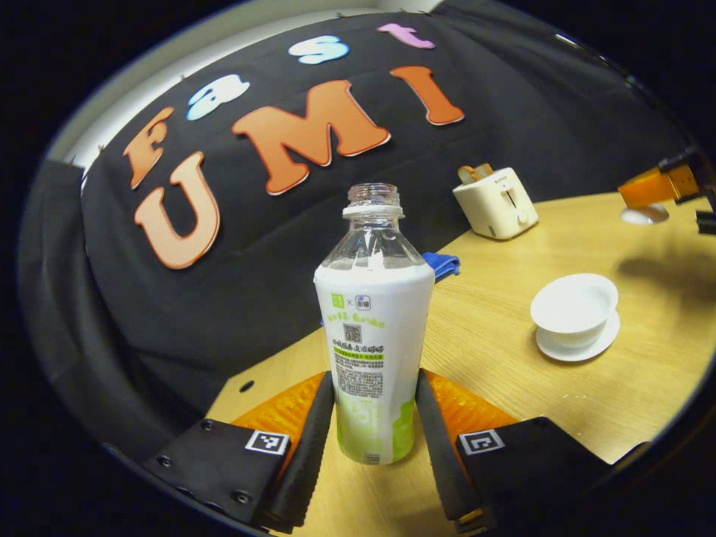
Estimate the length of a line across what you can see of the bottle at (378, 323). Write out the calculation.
Physical size ≈ 4.9 cm
Edges: (325, 331), (427, 316)
Apparent size = sqrt((427 - 325)^2 + (331 - 316)^2) = 103 px
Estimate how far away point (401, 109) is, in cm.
50.0
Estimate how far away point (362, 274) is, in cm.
9.7
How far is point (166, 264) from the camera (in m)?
0.474
